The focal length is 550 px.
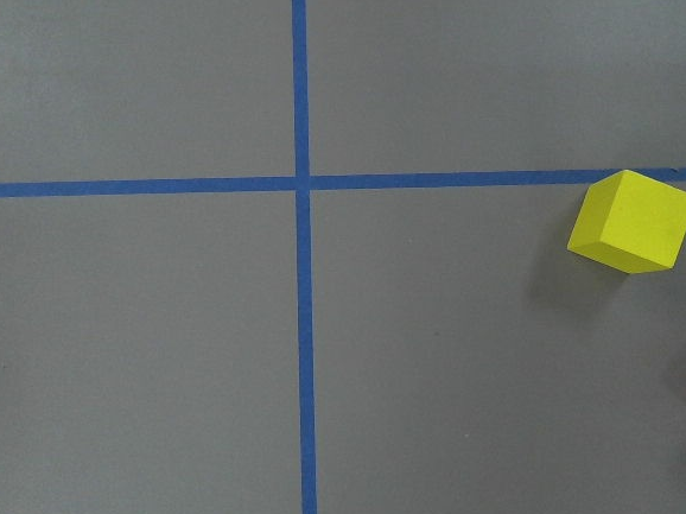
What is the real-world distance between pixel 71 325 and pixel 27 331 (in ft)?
0.100

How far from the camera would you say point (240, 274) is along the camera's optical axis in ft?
1.263

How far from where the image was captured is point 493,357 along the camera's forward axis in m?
0.383

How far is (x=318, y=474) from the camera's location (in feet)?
1.235

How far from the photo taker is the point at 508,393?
38.2 cm

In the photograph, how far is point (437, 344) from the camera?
383 mm

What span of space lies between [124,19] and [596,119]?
0.346m

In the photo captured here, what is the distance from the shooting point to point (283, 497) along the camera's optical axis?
375 mm

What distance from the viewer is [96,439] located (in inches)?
14.81

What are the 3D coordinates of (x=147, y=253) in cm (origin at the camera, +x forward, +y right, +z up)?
(38.5, -13.6, 0.2)

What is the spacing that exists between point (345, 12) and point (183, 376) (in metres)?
0.283

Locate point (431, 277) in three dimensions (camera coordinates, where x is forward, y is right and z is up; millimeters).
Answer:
(387, 62, -14)

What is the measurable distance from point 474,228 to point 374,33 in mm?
157

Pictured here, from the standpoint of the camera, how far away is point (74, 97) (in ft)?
1.289

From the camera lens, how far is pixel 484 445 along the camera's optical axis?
37.9cm

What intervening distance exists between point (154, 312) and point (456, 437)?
226mm

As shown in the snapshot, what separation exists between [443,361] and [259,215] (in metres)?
0.164

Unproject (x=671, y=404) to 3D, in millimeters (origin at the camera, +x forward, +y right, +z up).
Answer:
(382, 230, -103)
